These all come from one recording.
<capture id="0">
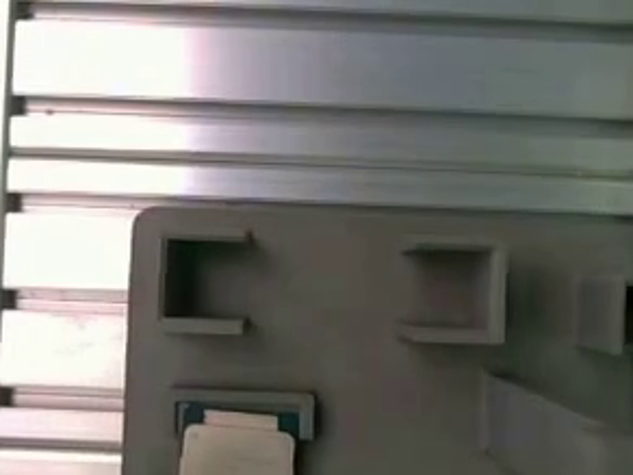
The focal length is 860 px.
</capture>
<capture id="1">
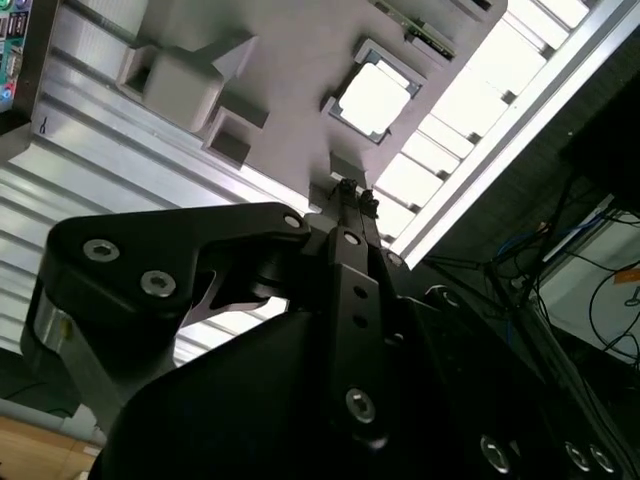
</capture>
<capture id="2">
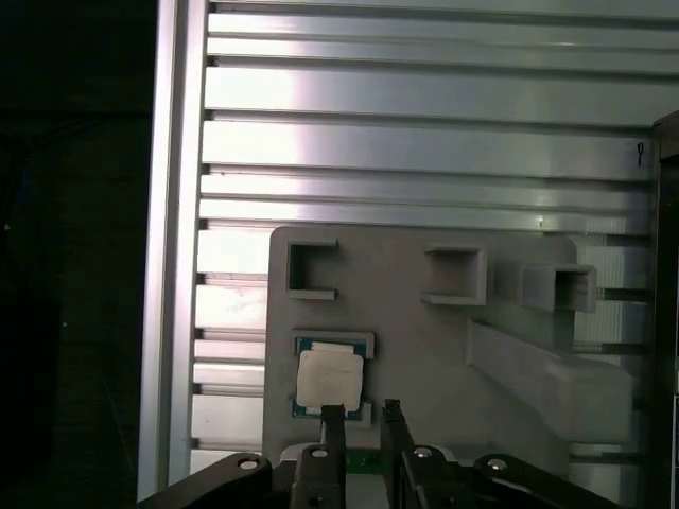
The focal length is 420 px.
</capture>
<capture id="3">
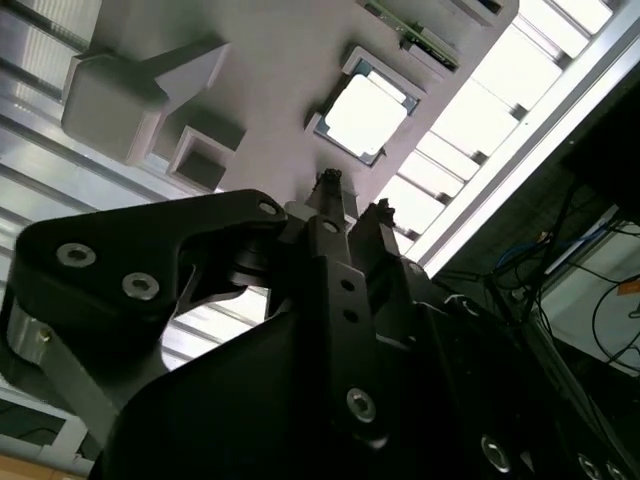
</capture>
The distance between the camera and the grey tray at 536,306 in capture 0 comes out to 351 millimetres.
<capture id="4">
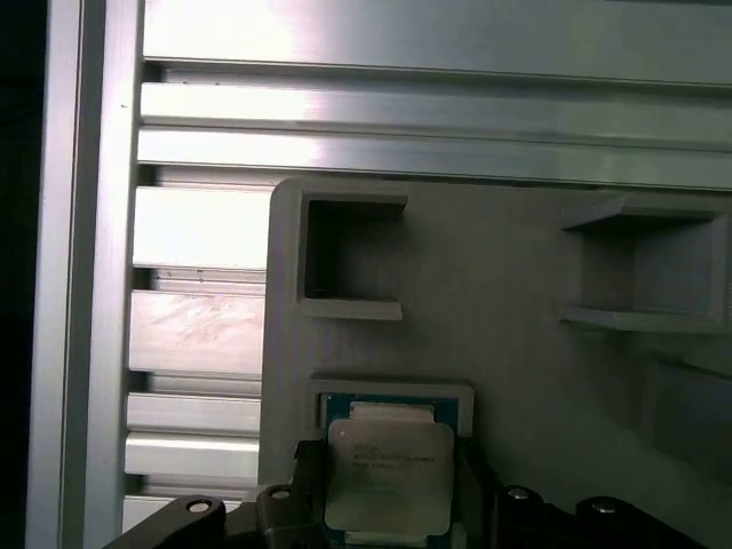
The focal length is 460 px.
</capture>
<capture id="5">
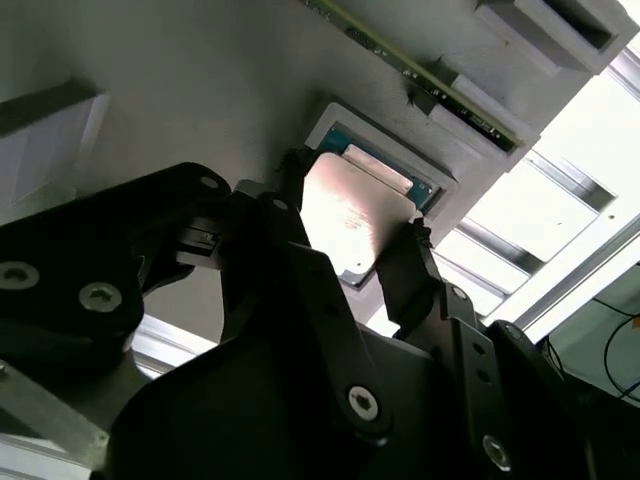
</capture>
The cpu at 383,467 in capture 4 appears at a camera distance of 148 millimetres.
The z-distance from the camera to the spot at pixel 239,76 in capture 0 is 355 millimetres.
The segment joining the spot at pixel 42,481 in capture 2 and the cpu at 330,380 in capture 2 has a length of 1299 millimetres.
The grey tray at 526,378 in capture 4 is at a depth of 167 millimetres.
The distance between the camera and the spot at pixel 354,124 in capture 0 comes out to 357 millimetres.
